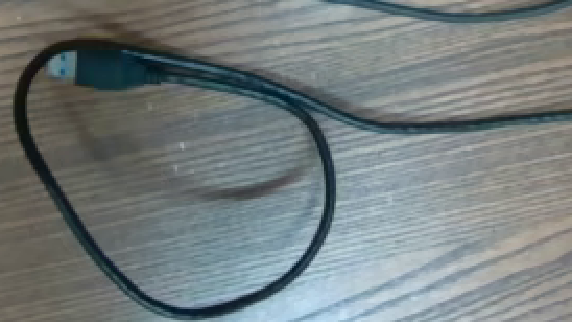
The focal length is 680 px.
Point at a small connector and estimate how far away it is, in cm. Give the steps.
Location: (97, 67)
Edge pixels: (46, 69), (149, 69)
Size in the image = 149 - 46 = 103 px
Real size: about 4.3 cm
Distance = focal length * real size / size in the image = 680 * 4.3 / 103 = 28.4 cm
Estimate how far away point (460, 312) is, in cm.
33.0
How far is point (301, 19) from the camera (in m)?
0.290
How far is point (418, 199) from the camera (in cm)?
31.4
